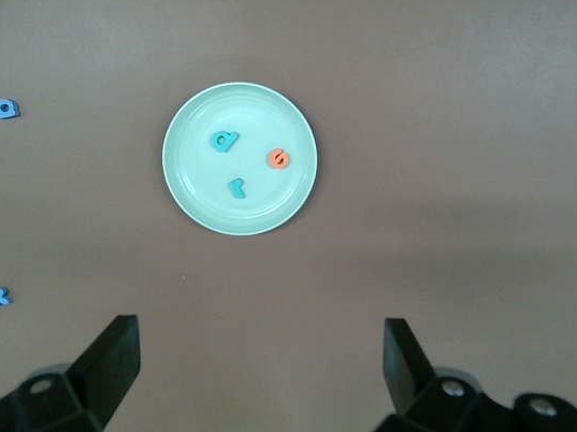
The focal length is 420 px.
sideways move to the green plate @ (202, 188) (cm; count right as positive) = -10.6
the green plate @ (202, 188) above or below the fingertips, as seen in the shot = above
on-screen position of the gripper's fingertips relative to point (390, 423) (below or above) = above
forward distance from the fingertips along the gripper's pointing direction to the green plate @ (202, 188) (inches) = 15.6
